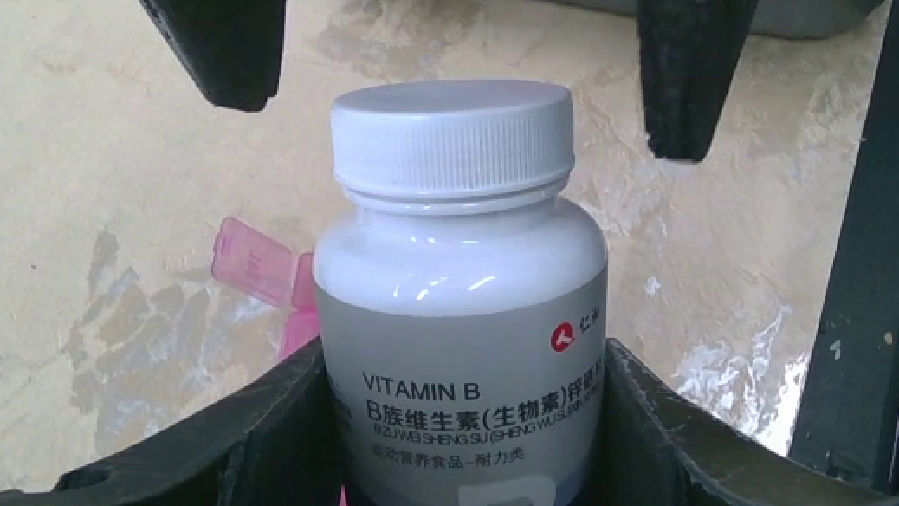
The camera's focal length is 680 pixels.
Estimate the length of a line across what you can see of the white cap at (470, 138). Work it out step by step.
True span ~ 3.7 cm
Edges: (333, 144), (572, 135)
Apparent span = sqrt((572 - 333)**2 + (144 - 135)**2) = 239 px
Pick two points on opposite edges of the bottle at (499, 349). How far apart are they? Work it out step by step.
True span ~ 4.7 cm
Edges: (324, 349), (603, 349)
Apparent span = 603 - 324 = 279 px
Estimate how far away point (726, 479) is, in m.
0.075
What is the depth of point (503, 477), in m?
0.107
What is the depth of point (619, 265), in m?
0.307
